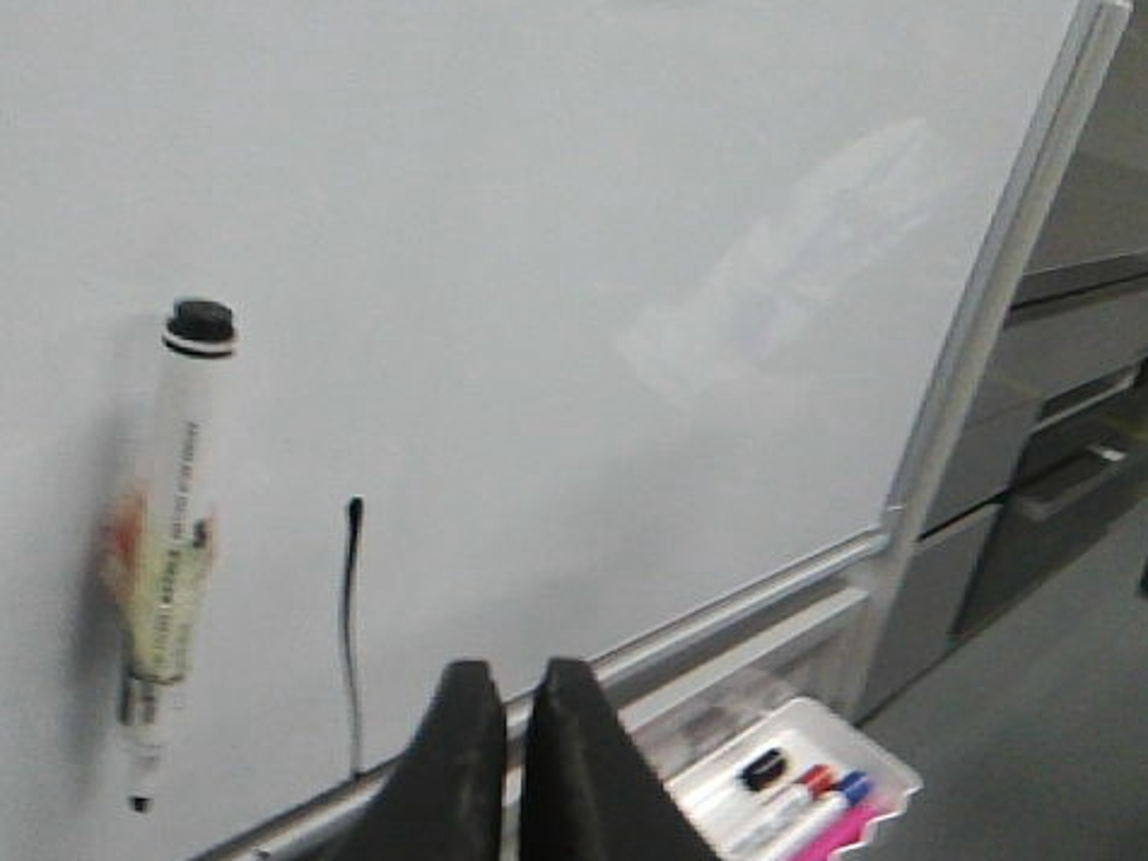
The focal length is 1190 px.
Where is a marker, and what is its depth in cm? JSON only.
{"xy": [174, 551], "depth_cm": 27.4}
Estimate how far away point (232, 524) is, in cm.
31.7
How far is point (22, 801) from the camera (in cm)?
30.4
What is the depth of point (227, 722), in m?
0.350
